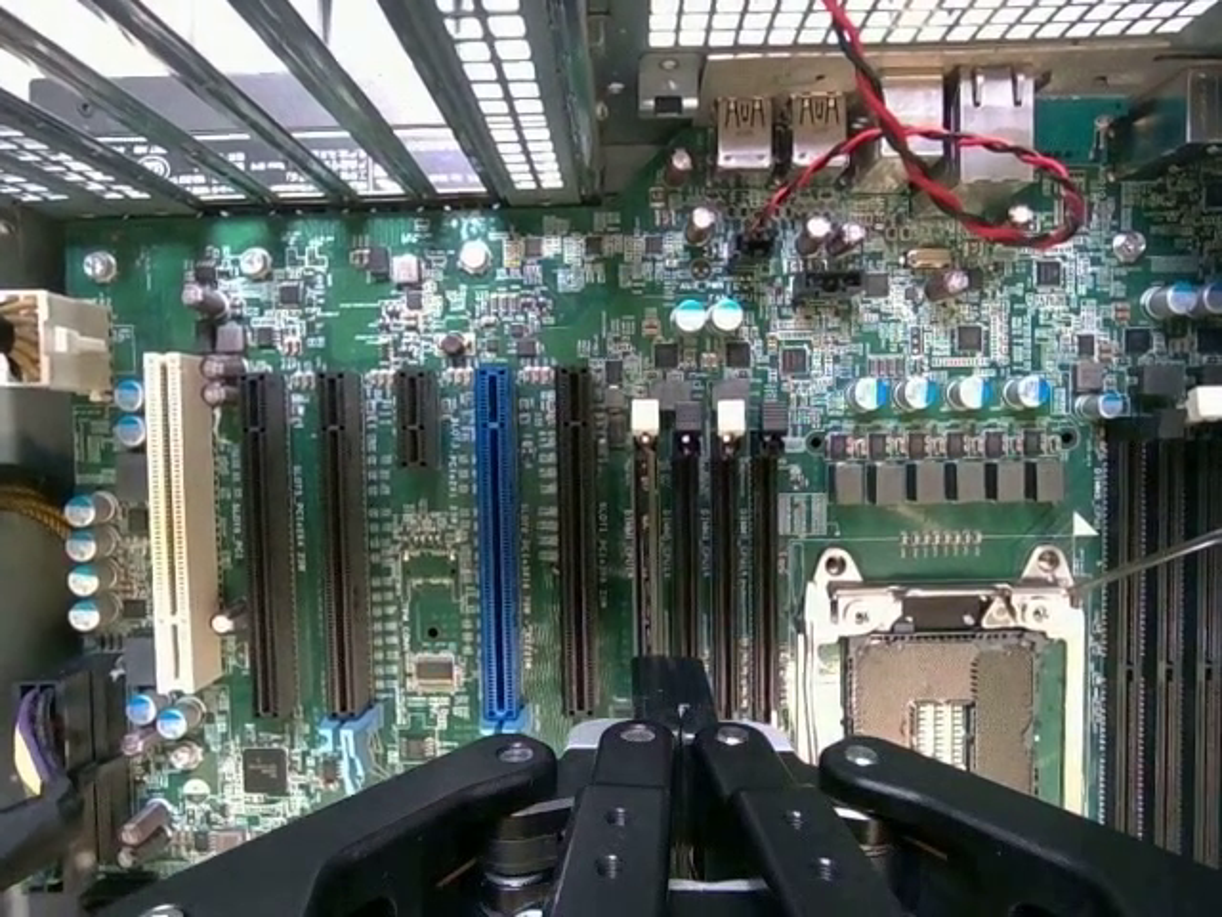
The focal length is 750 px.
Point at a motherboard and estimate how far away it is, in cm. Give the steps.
Pixel: (422, 469)
Edges: (82, 513), (1102, 457)
Size in pixels = √((1102 − 82)² + (513 − 457)²) = 1022 px
Actual size ≈ 26.7 cm
Depth = focal length × actual size ÷ size in pixels = 750 × 26.7 ÷ 1022 = 19.6 cm
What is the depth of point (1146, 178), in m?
0.193
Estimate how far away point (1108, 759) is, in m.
0.200
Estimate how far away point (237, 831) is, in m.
0.205
